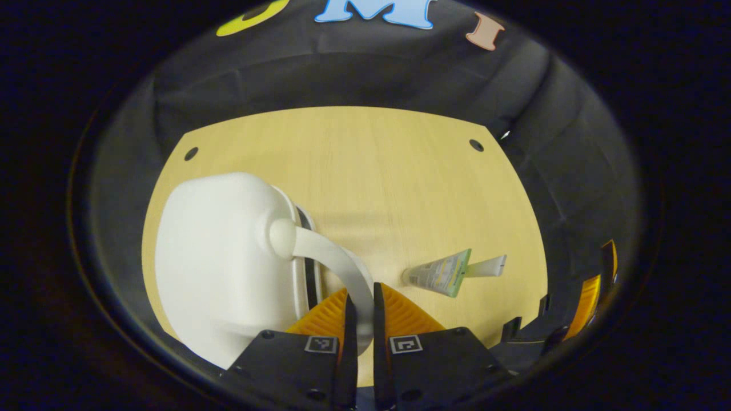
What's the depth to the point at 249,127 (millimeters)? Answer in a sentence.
From the viewpoint of this photo, the point at 249,127 is 495 millimeters away.
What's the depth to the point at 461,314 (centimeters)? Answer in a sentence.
The point at 461,314 is at a depth of 31.4 centimeters.
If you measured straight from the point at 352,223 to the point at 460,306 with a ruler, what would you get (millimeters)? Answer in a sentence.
distance from the point at 352,223 to the point at 460,306 is roughly 338 millimeters
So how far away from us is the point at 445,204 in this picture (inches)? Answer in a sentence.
In camera coordinates, the point at 445,204 has a depth of 17.8 inches.
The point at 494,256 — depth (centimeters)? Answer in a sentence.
In camera coordinates, the point at 494,256 has a depth of 39.6 centimeters.
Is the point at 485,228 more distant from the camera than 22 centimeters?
Yes.
